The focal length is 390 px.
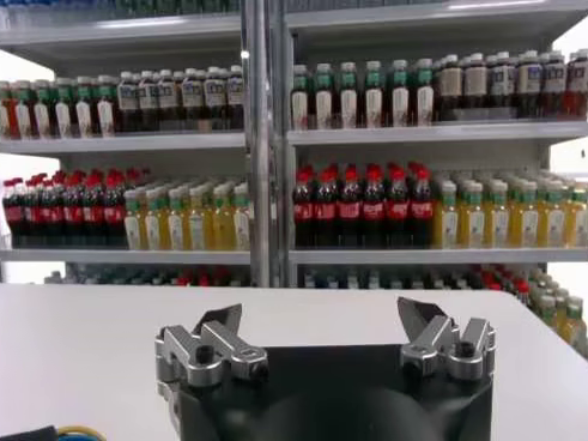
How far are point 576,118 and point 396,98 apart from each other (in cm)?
50.5

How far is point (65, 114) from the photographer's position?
128.2 centimetres

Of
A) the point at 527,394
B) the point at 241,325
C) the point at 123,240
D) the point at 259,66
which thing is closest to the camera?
the point at 527,394

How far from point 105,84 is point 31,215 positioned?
496 mm

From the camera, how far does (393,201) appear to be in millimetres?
1144

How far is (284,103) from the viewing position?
115.5 centimetres

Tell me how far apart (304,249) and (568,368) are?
839 millimetres

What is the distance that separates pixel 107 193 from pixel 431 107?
41.06 inches

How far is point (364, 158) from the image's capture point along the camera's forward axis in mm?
1424

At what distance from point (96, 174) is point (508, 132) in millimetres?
1376

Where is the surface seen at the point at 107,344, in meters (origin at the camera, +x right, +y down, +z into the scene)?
(-0.237, 0.157, 0.506)

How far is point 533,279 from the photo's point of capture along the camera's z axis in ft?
3.97

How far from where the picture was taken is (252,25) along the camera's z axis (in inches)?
40.29

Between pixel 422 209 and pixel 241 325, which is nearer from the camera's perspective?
pixel 241 325

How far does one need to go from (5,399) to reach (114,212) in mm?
953

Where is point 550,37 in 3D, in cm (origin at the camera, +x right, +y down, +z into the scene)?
(87.8, -62.5, 129.2)

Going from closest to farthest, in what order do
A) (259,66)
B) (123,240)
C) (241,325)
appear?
(241,325), (259,66), (123,240)

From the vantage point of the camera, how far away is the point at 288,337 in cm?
50.4

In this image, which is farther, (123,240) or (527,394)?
(123,240)

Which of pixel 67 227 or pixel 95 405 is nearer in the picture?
pixel 95 405

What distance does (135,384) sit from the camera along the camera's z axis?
1.359 ft

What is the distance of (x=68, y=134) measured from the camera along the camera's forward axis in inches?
51.05

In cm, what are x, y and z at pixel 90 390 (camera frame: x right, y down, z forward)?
(-20.9, 17.4, 40.9)
